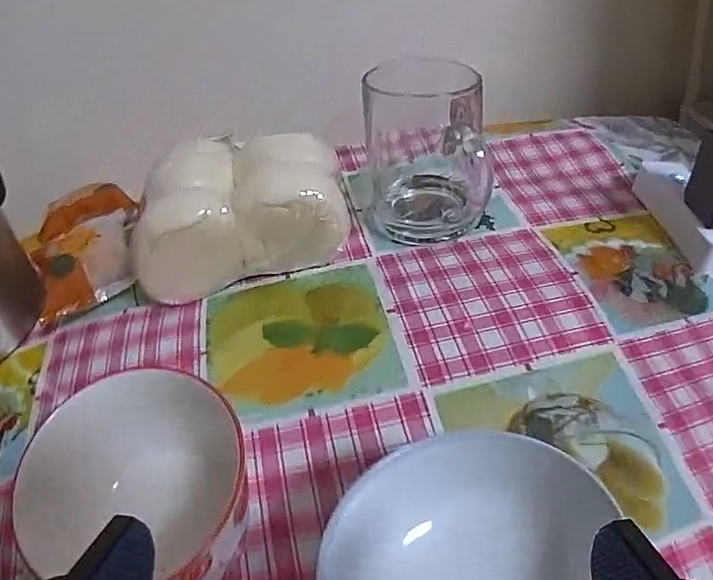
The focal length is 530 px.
Depth order question: does the power strip at (690, 226) come after the pale bowl at (471, 577) going away from the camera? Write 1 for yes and 0 for no. -> 1
How far does the camera sit from the red-rimmed bowl at (126, 465)? Roughly is fine. -> Looks like 25 centimeters.
Tell me which of the surface at (489, 201) and the surface at (513, 397) is more distant from the lens. -> The surface at (489, 201) is further.
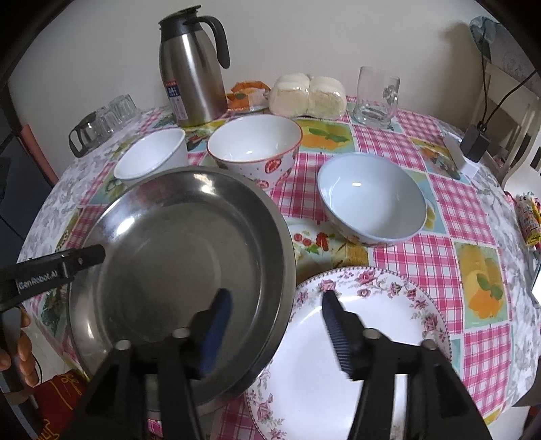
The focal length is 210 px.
How far does the camera sit from the steel thermos jug at (193, 71)? Roughly is fine. -> Looks like 28 centimeters.
Tell me which of the surface at (298, 222) and the surface at (439, 144) is more distant from the lens. -> The surface at (439, 144) is further.
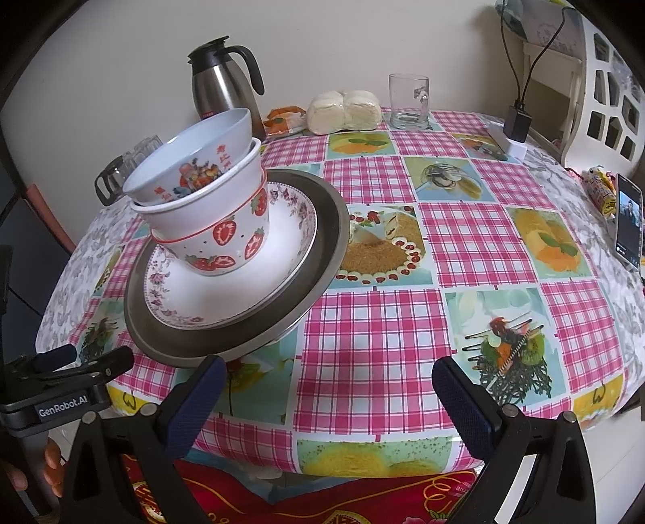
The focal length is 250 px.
How far does the camera sit from the plain white bowl at (202, 210)? Roughly is fine. -> Looks like 14 centimeters.
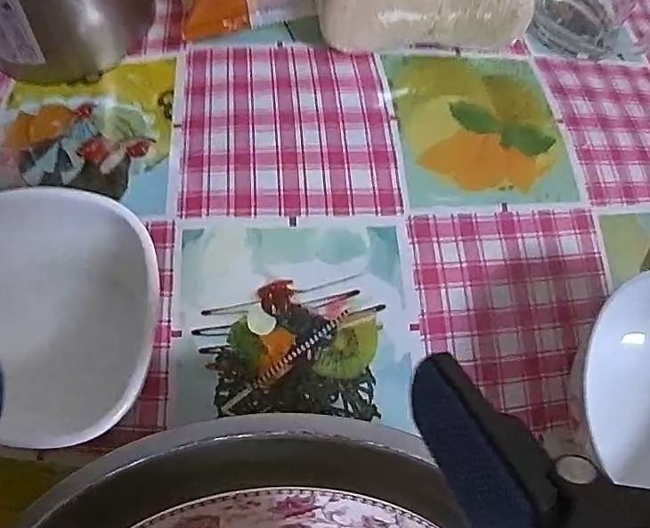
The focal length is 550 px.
How far does the camera sit from the table at (282, 125)? Roughly is fine. -> Looks like 31 centimeters.
